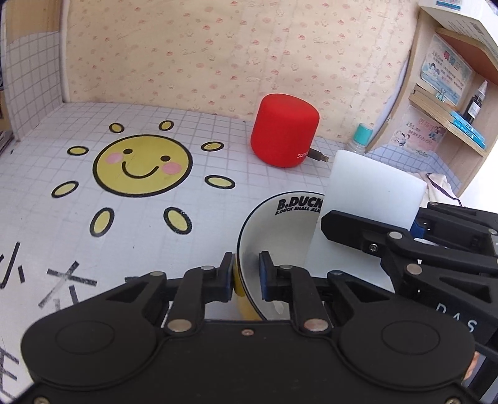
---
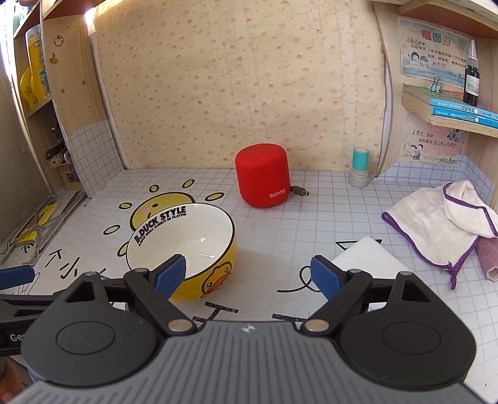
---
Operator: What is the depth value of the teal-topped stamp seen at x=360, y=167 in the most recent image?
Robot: ~0.357 m.
